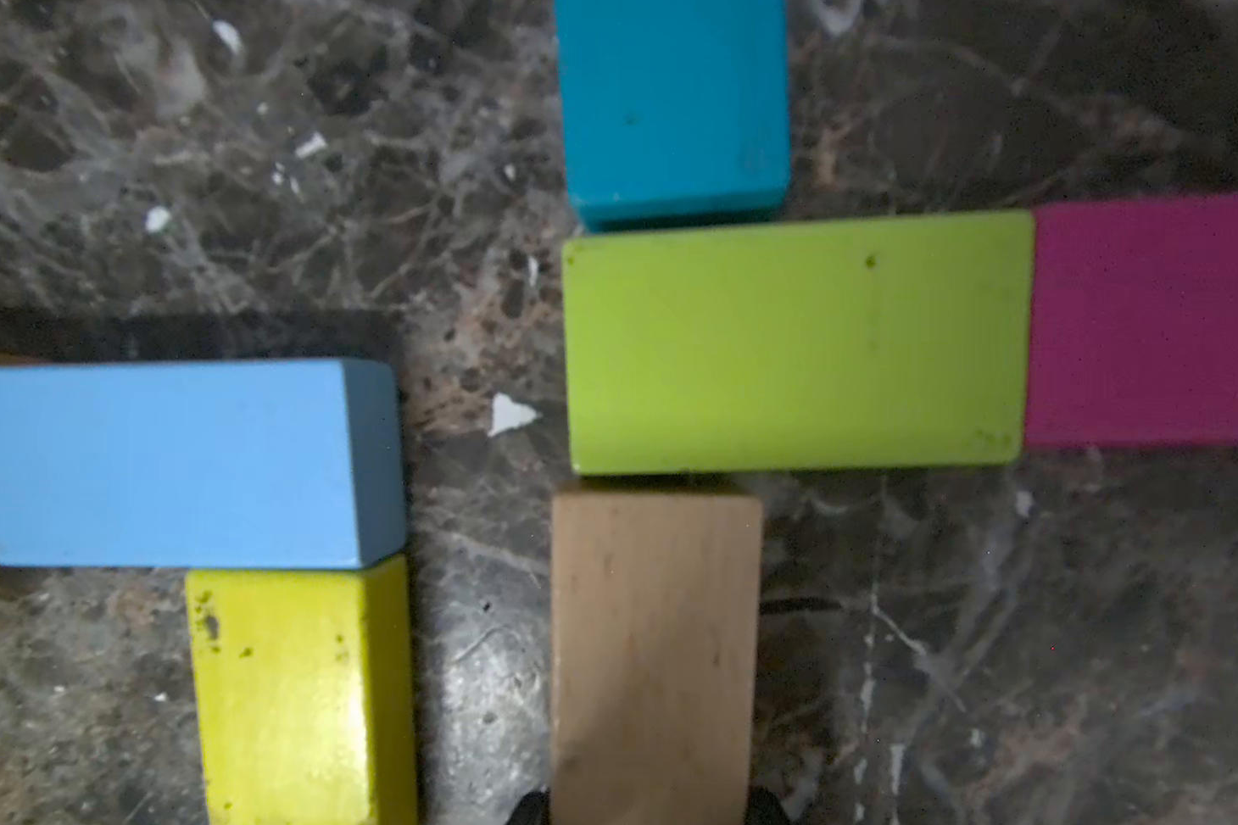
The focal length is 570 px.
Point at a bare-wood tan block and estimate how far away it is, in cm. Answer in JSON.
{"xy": [655, 652], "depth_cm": 8.1}
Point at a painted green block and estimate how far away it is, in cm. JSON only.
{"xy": [795, 343], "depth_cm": 7.5}
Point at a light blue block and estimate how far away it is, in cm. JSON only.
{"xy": [170, 461], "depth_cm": 8.5}
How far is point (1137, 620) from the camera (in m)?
0.091
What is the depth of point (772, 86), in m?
0.071
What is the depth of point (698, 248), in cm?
7.5
